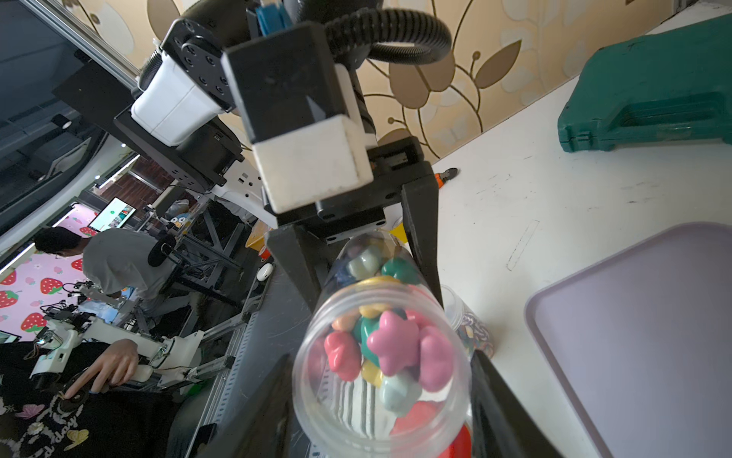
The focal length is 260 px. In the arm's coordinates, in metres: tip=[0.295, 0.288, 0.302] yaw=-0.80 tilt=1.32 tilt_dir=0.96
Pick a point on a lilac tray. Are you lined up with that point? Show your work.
Lilac tray: pixel (631, 325)
Where the gripper would land if it went straight down: (387, 377)
Error right in the picture ~ 0.127 m
Error up in the picture ~ 0.092 m
Picture right, in the arm's axes = (cos(yaw), sin(yaw)) = (cos(-0.80), sin(-0.80)) = (0.697, -0.717)
Picture up, in the arm's axes = (-sin(yaw), cos(yaw)) = (0.717, 0.697)
Move = error right * picture right + error up * picture up = 0.127 * (0.697, -0.717) + 0.092 * (0.717, 0.697) = (0.154, -0.027) m
Target = tip + move = (0.295, 0.288) + (0.154, -0.027) = (0.449, 0.261) m
Length of the move = sqrt(0.154**2 + (-0.027)**2) = 0.156 m
Lined up (within 0.02 m)? 0.156 >= 0.02, so no
